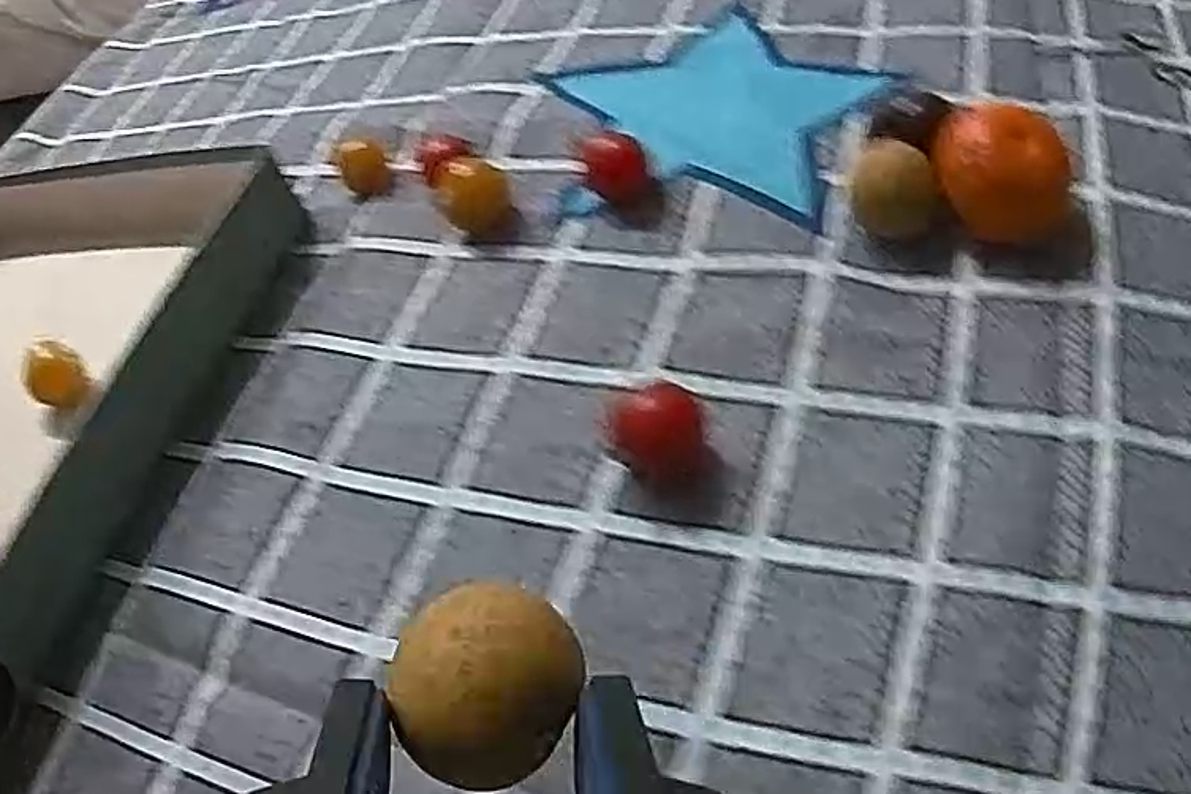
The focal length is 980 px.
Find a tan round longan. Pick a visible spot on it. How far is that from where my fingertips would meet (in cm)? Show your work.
Where the fingertips would meet: pixel (484, 735), depth: about 12.9 cm
Tan round longan: pixel (486, 682), depth: about 11.9 cm
Forward = object depth - fingertip depth = 11.9 - 12.9 = -1.0 cm
Right of the fingertips: about 0.0 cm
Down from the fingertips: about -1.0 cm
Straight-line distance = sqrt(forward^2 + right^2 + down^2) = sqrt((-1.0)^2 + 0.0^2 + (-1.0)^2) = 1.4 cm
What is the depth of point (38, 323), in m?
0.356
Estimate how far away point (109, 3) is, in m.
1.323
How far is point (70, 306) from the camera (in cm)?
35.5
